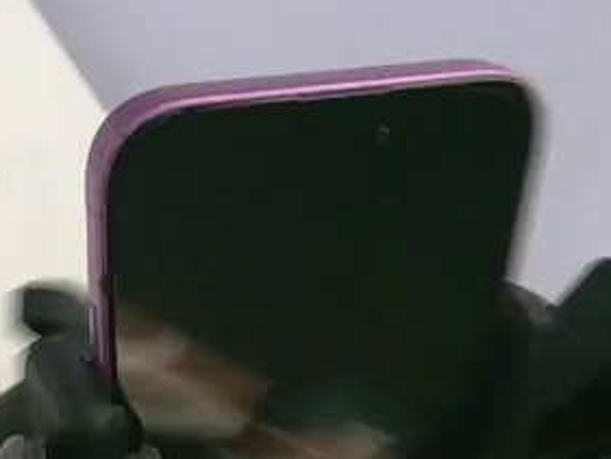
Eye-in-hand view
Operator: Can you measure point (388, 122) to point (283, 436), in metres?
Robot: Approx. 0.054 m.
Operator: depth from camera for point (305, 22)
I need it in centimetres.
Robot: Approx. 70.0 cm.
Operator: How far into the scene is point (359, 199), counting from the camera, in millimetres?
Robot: Approx. 138 mm.
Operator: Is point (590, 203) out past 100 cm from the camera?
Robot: No.
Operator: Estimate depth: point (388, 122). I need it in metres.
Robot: Approx. 0.134 m.
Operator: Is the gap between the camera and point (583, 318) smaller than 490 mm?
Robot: Yes.
